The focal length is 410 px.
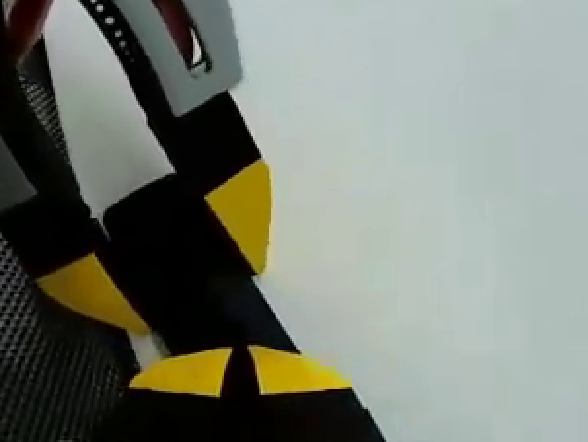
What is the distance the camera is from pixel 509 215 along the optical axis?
0.570 feet

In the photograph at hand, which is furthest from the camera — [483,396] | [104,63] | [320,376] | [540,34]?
[540,34]

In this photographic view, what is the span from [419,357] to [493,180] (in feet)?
0.29

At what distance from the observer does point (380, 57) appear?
19.5 centimetres

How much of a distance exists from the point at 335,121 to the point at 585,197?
0.14m

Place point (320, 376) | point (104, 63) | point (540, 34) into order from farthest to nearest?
point (540, 34)
point (104, 63)
point (320, 376)

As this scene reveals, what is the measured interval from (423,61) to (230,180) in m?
0.13

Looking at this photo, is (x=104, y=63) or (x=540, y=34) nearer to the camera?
(x=104, y=63)

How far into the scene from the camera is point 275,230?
6.46 inches

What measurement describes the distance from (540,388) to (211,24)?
0.628 feet

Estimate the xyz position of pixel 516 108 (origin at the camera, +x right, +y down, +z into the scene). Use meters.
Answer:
(0.122, -0.056, 0.193)

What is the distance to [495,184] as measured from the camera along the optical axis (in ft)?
0.58

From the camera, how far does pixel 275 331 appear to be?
5.56 inches

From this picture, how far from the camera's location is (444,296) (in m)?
0.16

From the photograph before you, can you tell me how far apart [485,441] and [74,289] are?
16.9 cm

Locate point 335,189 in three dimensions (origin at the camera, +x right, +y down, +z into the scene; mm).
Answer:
(18, -13, 172)

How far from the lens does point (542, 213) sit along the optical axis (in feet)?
0.58

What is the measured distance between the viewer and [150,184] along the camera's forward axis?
14.8 centimetres

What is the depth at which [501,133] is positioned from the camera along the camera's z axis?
0.19 metres

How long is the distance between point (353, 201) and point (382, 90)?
0.197 ft

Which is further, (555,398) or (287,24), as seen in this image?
(287,24)

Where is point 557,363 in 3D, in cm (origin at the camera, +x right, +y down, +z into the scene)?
(12.3, 6.9, 15.4)

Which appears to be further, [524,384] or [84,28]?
[84,28]
